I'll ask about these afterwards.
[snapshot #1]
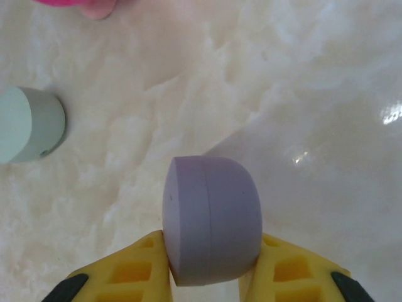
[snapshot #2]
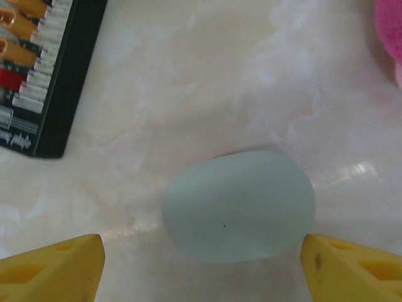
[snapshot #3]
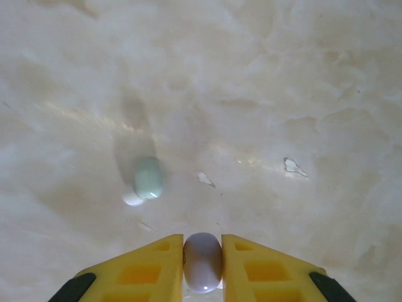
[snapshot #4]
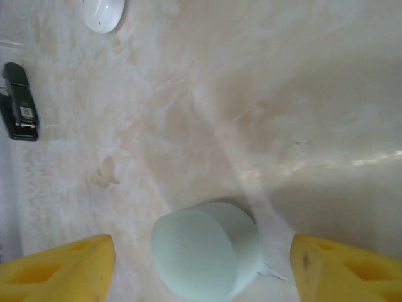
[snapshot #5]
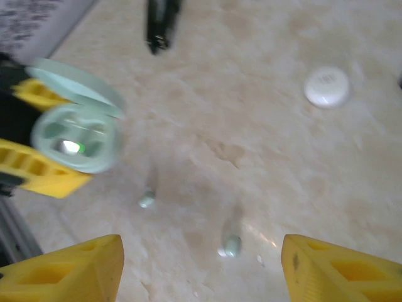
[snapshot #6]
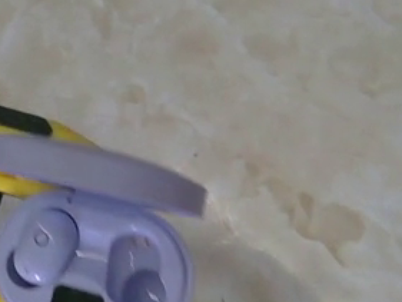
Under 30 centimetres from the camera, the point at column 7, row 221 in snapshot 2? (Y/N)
Y.
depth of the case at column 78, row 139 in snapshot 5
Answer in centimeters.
It's 15.5 centimetres away.
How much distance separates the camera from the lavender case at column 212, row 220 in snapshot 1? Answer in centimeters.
Looks like 6.5 centimetres.
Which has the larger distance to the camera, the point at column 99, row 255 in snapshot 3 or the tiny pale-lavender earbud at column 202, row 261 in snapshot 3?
The point at column 99, row 255 in snapshot 3 is deeper.
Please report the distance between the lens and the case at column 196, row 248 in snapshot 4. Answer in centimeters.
Estimated at 10.6 centimetres.
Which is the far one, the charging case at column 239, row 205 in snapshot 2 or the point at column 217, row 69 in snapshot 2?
The point at column 217, row 69 in snapshot 2 lies farther out.
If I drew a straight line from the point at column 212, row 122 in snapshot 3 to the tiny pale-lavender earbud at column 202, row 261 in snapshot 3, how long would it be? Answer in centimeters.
Straight line: 7.8 centimetres.
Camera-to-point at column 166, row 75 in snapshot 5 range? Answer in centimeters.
I'd estimate 41.2 centimetres.
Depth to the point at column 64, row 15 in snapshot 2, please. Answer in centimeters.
Close to 12.8 centimetres.
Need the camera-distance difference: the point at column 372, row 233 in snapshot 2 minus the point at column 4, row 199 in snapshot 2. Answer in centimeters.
Estimated -4.9 centimetres.
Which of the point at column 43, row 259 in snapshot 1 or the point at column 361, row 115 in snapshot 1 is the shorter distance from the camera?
The point at column 361, row 115 in snapshot 1, by the look of it.
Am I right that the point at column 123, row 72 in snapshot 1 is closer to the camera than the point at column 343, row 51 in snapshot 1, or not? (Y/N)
N.
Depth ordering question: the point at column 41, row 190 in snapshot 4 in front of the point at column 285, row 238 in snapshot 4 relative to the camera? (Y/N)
N.
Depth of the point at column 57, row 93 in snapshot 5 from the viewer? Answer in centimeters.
It's 16.5 centimetres away.
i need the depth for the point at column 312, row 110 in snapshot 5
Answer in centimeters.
Its depth is about 30.0 centimetres.
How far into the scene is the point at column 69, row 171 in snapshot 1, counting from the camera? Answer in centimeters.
I'd say 16.6 centimetres.
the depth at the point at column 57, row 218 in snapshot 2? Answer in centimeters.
It's roughly 14.2 centimetres from the lens.
